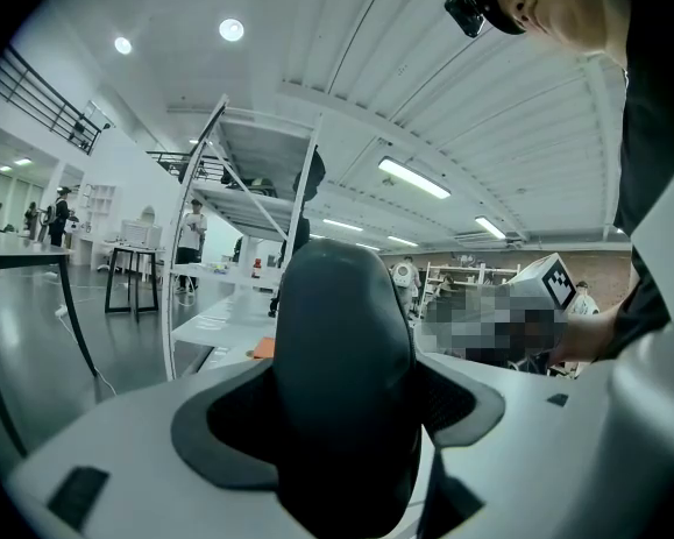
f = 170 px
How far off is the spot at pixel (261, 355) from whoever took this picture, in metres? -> 0.51 m.
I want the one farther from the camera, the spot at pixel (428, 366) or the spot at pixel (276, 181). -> The spot at pixel (276, 181).
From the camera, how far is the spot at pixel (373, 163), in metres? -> 2.56 m.
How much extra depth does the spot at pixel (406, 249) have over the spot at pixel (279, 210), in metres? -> 4.88 m.
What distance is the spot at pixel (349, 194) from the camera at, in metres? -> 3.72 m.
